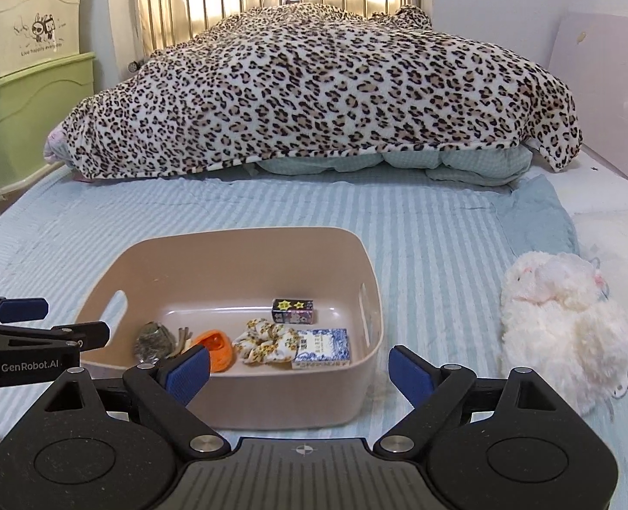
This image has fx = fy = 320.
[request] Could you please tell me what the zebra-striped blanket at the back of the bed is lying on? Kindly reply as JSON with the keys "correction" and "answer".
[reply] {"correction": "The blanket has a leopard print, not zebra stripes.", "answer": "It is lying on the bed, partly over a pale blue-green quilted cover."}
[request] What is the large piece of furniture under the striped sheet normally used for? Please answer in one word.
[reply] Sleeping
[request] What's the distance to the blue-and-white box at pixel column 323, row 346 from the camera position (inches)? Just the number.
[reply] 13.4
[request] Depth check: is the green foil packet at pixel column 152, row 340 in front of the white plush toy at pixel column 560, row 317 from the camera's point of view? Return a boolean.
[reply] False
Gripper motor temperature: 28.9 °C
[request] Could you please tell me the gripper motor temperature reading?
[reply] 28.9 °C
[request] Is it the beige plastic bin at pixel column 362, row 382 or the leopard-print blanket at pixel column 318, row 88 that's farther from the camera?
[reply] leopard-print blanket
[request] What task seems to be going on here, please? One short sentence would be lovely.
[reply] A gripper seems to be picking up or placing small items in a bin.
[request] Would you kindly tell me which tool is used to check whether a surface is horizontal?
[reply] A spirit level
